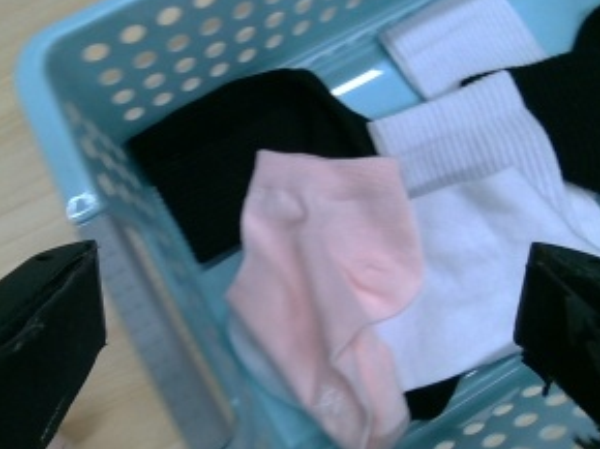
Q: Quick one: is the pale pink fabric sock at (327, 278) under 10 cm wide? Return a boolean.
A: True
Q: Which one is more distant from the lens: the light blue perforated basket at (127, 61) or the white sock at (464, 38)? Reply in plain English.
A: the white sock
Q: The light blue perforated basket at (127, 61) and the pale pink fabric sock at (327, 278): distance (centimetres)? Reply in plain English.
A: Looks like 12.0 cm.
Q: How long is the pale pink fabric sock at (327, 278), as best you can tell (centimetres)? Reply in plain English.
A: Roughly 11.0 cm.
